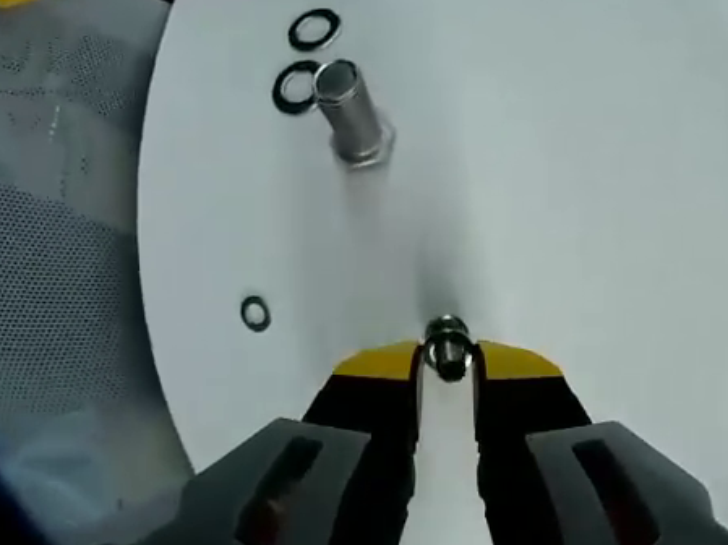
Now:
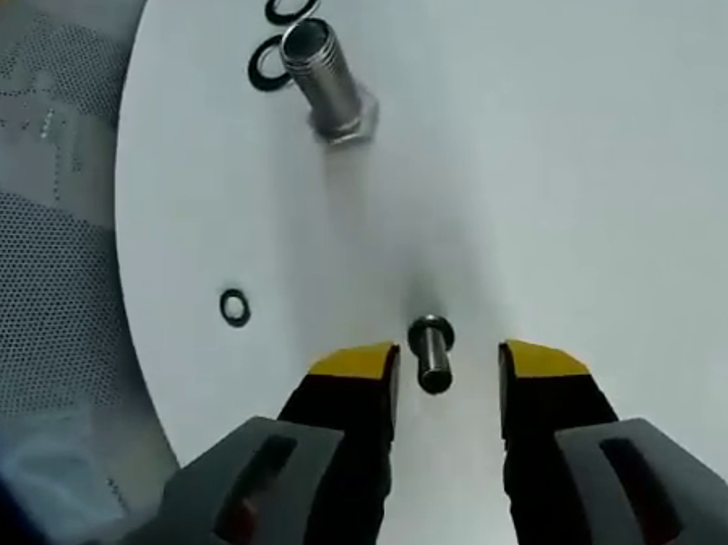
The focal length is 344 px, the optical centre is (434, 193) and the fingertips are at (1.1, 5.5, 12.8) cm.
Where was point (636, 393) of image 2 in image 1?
[628, 399]
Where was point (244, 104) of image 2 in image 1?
[266, 122]
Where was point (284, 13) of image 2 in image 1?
[307, 40]
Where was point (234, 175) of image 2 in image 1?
[257, 190]
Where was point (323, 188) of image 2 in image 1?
[342, 207]
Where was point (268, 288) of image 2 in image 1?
[286, 296]
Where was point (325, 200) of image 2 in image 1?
[343, 218]
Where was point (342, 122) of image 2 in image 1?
[363, 149]
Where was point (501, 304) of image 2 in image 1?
[503, 310]
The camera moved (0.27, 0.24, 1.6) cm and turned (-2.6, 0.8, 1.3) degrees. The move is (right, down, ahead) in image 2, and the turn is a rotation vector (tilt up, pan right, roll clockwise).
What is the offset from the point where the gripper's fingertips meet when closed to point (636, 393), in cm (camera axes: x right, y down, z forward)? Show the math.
Match in image 1: (628, 399)
Lens distortion: too large to triangulate
Estimated depth ≈ 13.9 cm
Right of the camera ≈ 10.9 cm
Down from the camera ≈ 10.8 cm
From the fingertips = (right, down, depth) − fingertips = (10.9, 10.8, 13.9) − (1.1, 5.5, 12.8) = (9.8, 5.3, 1.1) cm
Between the fingers? no
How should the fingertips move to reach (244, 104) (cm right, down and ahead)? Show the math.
Match in image 1: (266, 122)
Lens distortion: too large to triangulate
Estimated depth ≈ 15.8 cm
Right of the camera ≈ -10.1 cm
Down from the camera ≈ -4.7 cm
From the fingertips = (right, down, depth) − fingertips = (-10.1, -4.7, 15.8) − (1.1, 5.5, 12.8) = (-11.2, -10.2, 3.0) cm
Between the fingers? no
